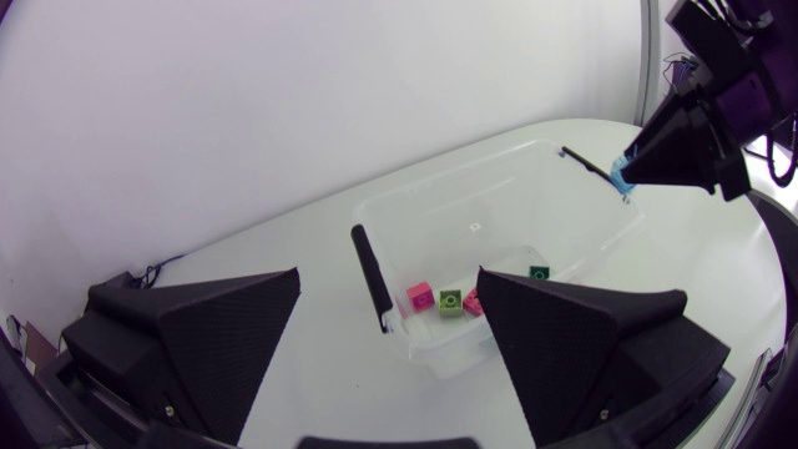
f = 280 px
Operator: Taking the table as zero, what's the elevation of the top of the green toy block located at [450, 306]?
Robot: 1 inch
